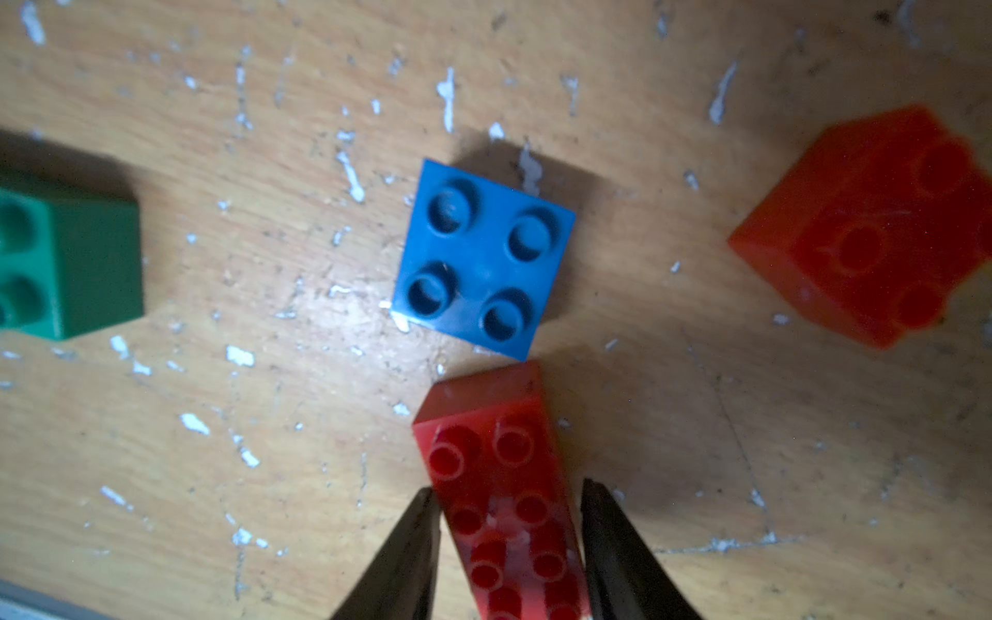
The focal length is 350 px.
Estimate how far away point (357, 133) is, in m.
0.084
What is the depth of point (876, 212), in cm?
6.5
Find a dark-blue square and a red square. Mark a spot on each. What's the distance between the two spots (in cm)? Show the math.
Dark-blue square: pixel (482, 258), depth ≈ 7.3 cm
Red square: pixel (870, 226), depth ≈ 6.2 cm
Gap in the image plane ≈ 7.0 cm
Depth gap = 7.3 - 6.2 = 1.1 cm
Straight-line distance = √(gap in the image plane² + depth gap²) = √(7.0² + 1.1²) = 7.1 cm
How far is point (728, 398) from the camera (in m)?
0.094
